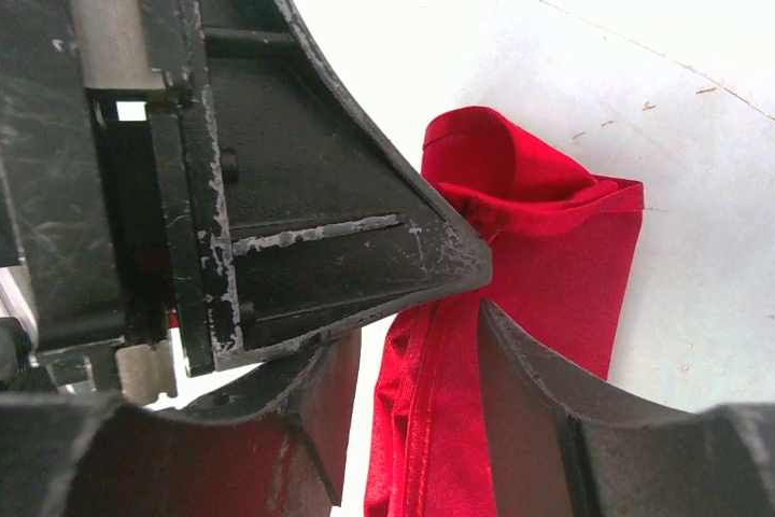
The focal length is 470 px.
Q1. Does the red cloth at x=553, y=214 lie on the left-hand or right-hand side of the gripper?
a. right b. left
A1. a

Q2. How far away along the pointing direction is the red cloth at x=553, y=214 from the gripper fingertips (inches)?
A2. 0.9 in

